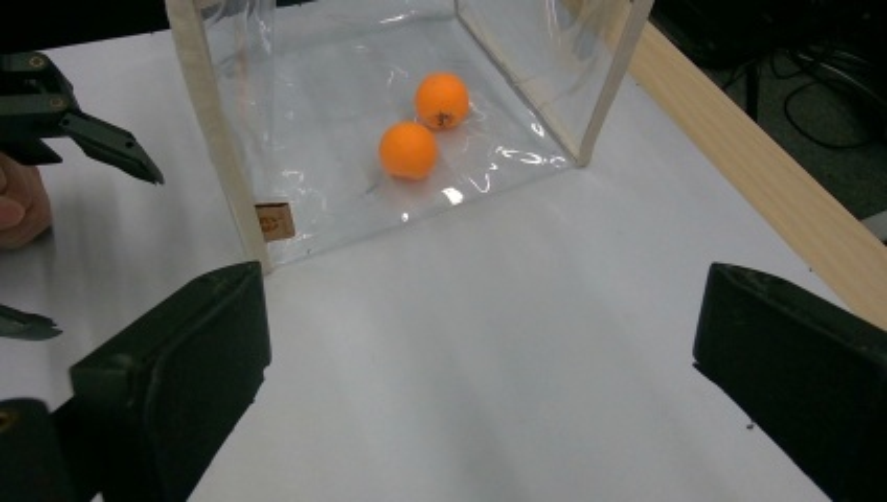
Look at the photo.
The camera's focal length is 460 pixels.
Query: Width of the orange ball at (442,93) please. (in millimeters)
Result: approximately 39 millimeters
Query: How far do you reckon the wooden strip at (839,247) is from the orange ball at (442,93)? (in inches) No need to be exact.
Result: approximately 13 inches
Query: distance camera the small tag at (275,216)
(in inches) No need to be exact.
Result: approximately 10 inches
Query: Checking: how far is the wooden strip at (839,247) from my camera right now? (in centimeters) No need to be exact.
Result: approximately 35 centimeters
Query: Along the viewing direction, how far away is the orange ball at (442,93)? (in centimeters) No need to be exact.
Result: approximately 33 centimeters
